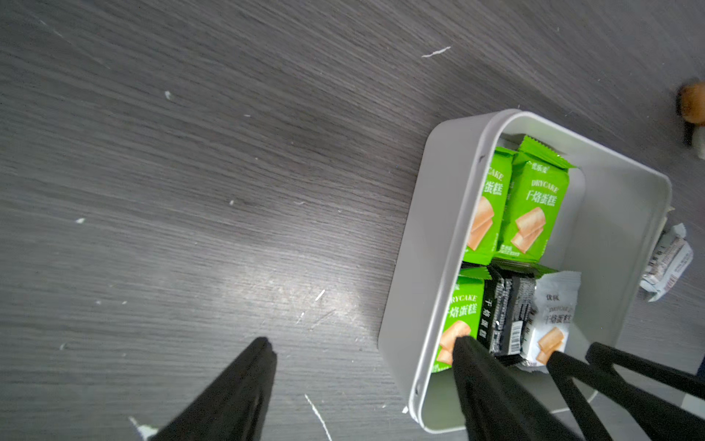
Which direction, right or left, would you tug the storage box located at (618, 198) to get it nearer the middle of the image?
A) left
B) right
A
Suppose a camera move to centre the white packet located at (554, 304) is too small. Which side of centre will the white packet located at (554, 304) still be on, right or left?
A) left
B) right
B
